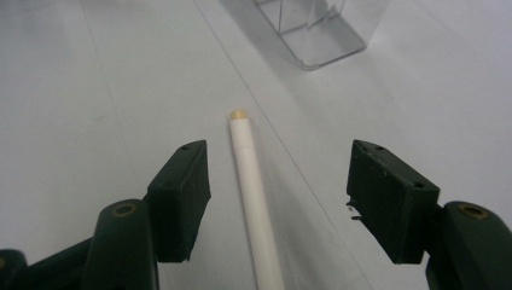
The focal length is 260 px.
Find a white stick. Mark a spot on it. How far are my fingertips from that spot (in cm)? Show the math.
Where the fingertips would meet: pixel (276, 159), depth ~ 11.2 cm
White stick: pixel (254, 199), depth ~ 14.5 cm
Ahead = object depth - fingertip depth = 14.5 - 11.2 = 3.3 cm
Right of the fingertips ~ -1.0 cm
Down from the fingertips ~ 2.4 cm
Straight-line distance = sqrt(ahead**2 + right**2 + down**2) = sqrt(3.3**2 + (-1.0)**2 + 2.4**2) = 4.2 cm
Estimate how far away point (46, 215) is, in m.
0.15
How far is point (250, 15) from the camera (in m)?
0.23
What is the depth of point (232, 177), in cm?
16.1
